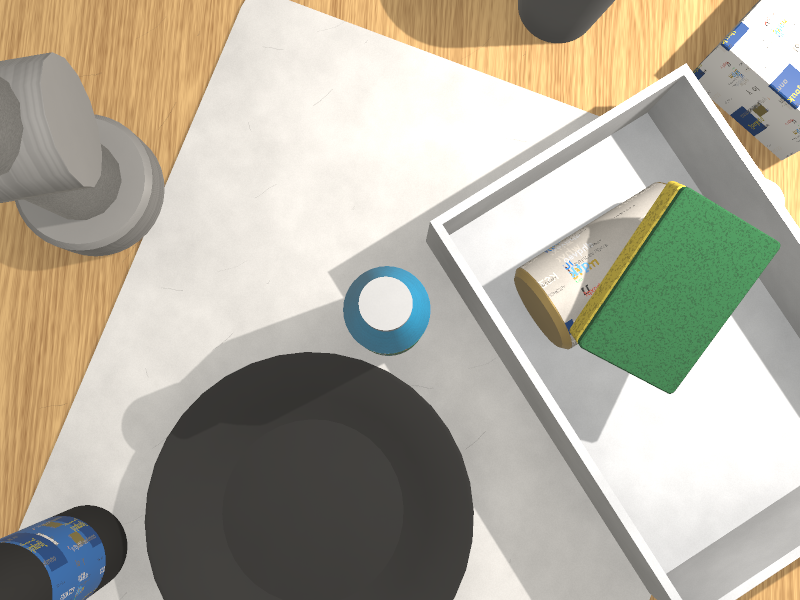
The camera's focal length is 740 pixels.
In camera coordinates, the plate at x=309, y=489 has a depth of 52.9 cm.
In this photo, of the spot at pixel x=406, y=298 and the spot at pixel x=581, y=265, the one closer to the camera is the spot at pixel x=406, y=298.
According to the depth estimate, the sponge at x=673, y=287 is 45.0 cm from the camera.
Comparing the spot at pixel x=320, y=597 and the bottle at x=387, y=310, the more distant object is the spot at pixel x=320, y=597.
